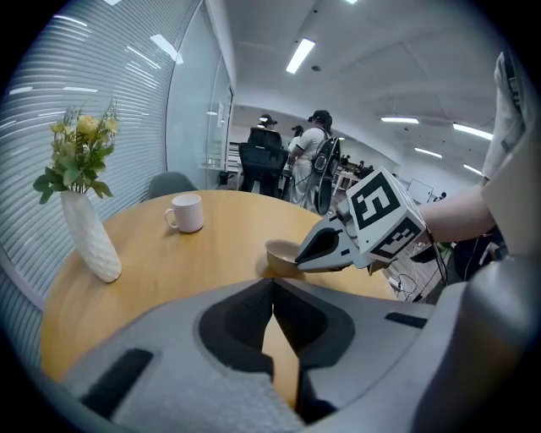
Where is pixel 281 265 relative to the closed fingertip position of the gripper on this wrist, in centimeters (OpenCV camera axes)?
(1.5, 4.4, 13.2)

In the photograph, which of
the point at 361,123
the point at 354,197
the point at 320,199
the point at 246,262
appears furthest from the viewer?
the point at 361,123

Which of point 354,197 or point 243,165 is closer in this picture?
point 354,197

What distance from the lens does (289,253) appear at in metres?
0.31

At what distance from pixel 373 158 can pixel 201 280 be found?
6.88 m

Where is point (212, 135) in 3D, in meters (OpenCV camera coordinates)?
(-0.978, -1.381, 1.888)

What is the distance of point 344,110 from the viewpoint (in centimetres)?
312.5

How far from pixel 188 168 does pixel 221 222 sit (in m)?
1.25

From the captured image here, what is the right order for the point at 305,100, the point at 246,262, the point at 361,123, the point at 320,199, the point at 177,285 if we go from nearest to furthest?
1. the point at 177,285
2. the point at 246,262
3. the point at 320,199
4. the point at 305,100
5. the point at 361,123

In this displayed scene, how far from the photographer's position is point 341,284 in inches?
10.70

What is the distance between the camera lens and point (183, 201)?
13.44 inches

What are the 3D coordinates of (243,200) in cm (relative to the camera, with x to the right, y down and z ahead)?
(-12.5, -7.8, 61.6)

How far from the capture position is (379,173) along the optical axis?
0.399 ft

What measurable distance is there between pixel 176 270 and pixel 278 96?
176.70 inches

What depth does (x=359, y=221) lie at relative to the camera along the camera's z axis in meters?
0.13

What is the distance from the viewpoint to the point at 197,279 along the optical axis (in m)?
0.23

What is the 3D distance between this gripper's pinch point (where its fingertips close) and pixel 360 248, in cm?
9.2

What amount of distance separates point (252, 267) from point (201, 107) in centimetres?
187.4

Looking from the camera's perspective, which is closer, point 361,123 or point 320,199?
point 320,199

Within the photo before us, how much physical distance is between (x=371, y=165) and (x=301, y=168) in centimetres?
561.8

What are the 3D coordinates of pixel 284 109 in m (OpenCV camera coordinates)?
(0.446, -3.169, 3.152)

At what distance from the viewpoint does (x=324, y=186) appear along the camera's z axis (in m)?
1.39

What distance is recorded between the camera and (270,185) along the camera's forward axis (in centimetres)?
138.9

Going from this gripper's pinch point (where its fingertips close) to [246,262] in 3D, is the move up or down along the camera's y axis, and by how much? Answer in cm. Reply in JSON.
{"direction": "down", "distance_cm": 6.1}

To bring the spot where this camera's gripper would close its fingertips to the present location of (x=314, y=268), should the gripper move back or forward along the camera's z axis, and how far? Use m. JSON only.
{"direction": "forward", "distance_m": 0.078}

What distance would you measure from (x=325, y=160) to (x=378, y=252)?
1.36m
